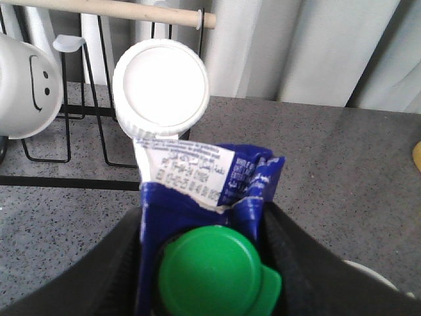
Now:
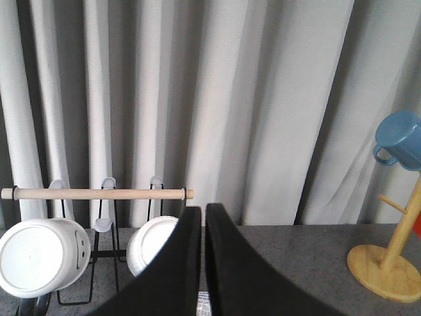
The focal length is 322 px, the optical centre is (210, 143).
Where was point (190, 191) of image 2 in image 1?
[211, 16]
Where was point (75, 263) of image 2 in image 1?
[30, 98]
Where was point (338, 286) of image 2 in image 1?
[399, 182]
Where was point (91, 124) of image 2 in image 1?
out of view
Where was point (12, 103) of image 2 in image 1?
out of view
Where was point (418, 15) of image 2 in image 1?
out of view
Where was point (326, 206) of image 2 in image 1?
[395, 86]
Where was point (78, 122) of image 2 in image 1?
out of view
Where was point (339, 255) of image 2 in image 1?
[402, 147]
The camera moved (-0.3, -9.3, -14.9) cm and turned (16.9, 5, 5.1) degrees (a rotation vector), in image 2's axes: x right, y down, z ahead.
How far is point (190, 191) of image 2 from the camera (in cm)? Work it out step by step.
In image 1: (211, 16)
Lens distortion: small
Corrected for the turn = (211, 16) rotated by (-16.9, -5, -5.1) degrees = (177, 118)
Shift in y = 118 - 191 = -73 px
Pixels from centre = 118 - 143 = -25 px
Depth = (focal length * move down - pixels from centre * move ahead) / shift = (322 * (-9.3) - (-25) * (-14.9)) / (-73) = (-2994.6 - 372.5) / (-73) = -3367.1 / (-73) = 46.1 cm
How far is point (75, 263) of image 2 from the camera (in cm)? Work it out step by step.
In image 1: (30, 98)
Lens distortion: small
Corrected for the turn = (30, 98) rotated by (-16.9, -5, -5.1) degrees = (-10, 212)
Shift in x = -10 - 75 = -85 px
Pixels from centre = -10 - 210 = -220 px
Depth = (focal length * move right - pixels from centre * move ahead) / shift = (322 * (-0.3) - (-220) * (-14.9)) / (-85) = (-96.6 - 3278) / (-85) = -3374.6 / (-85) = 39.7 cm
